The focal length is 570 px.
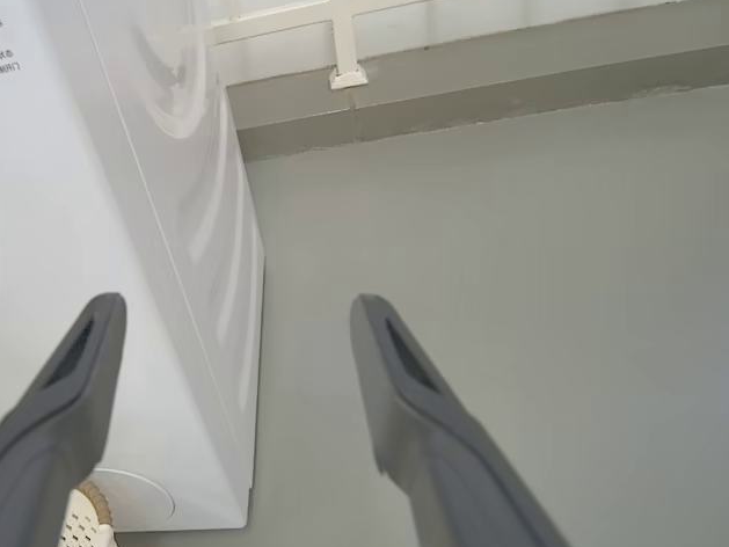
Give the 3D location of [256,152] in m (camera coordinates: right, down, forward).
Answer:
(-0.195, -0.223, 1.027)

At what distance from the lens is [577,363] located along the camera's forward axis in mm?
656

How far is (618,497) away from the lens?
1.806 feet

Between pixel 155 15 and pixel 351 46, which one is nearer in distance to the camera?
pixel 155 15

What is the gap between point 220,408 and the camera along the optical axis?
1.532ft

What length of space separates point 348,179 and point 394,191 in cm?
8.8

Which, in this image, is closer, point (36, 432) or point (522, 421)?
point (36, 432)

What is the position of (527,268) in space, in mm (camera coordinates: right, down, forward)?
(192, -9, 767)

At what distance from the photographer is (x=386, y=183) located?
0.948 meters

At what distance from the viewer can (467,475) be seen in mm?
77

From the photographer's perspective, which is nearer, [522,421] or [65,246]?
[65,246]

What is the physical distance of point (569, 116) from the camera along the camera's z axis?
3.390ft

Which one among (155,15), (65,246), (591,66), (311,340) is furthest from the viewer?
(591,66)

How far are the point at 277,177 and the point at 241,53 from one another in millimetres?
277

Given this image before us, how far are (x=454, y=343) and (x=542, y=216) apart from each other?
0.257 m

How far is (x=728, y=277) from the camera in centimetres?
72.8

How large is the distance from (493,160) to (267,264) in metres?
0.400

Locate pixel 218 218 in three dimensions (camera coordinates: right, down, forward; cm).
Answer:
(-13.8, -5.2, 53.3)

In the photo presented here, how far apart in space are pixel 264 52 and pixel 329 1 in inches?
6.51

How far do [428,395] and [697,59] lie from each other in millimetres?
1117

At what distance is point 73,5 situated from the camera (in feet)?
0.826

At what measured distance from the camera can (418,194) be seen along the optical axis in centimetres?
91.2

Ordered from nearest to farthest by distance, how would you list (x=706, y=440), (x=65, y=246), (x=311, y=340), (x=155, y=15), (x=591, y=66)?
(x=65, y=246), (x=155, y=15), (x=706, y=440), (x=311, y=340), (x=591, y=66)
